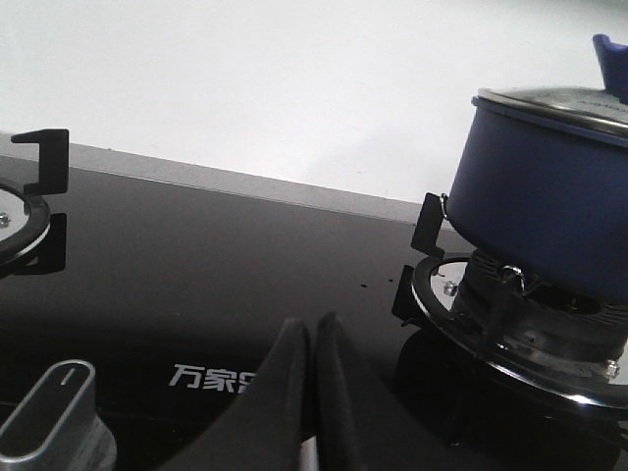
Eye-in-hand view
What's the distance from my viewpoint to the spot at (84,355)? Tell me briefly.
Close to 0.24 m.
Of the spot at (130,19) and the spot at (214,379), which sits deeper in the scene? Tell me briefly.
the spot at (130,19)
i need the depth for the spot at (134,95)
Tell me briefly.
The spot at (134,95) sits about 0.53 m away.
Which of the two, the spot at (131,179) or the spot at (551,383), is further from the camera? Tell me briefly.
The spot at (131,179), I'd say.
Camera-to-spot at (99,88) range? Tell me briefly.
Roughly 0.53 m from the viewpoint.
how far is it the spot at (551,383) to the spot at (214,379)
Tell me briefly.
approx 0.18 m
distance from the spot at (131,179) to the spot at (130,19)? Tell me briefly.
They're about 0.17 m apart.
